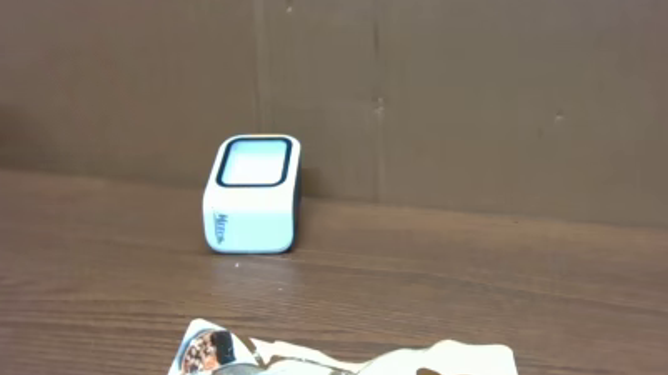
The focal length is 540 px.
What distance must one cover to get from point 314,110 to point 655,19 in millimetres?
359

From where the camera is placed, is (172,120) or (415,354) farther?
(172,120)

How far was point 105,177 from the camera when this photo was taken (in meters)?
0.782

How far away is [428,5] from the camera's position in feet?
1.840

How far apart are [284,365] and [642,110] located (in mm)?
427

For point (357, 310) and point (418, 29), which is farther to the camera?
point (418, 29)

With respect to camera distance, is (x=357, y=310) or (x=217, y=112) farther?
(x=217, y=112)

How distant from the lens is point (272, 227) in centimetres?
52.9

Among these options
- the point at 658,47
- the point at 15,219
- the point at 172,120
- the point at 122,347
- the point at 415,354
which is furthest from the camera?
the point at 172,120

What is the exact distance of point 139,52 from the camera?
69.8 cm

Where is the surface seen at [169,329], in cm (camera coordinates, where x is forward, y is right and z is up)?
(43.1, -13.2, -11.4)

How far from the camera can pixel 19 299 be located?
481mm

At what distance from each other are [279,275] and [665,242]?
1.285 ft

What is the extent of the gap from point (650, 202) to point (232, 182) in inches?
17.12

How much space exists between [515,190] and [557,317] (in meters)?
0.203

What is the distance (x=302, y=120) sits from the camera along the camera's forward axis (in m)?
0.655

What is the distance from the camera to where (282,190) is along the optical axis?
0.534 metres

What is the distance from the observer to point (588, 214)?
1.901ft

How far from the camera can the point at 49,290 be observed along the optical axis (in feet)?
1.621

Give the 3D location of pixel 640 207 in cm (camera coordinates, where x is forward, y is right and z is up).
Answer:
(56.0, 32.6, -2.1)

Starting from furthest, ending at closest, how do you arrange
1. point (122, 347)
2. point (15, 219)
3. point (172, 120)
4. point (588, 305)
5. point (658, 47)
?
point (172, 120) > point (15, 219) > point (658, 47) > point (588, 305) > point (122, 347)

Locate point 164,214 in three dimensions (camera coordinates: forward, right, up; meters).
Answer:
(0.650, -0.202, -0.032)

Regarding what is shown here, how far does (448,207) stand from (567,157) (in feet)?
0.462
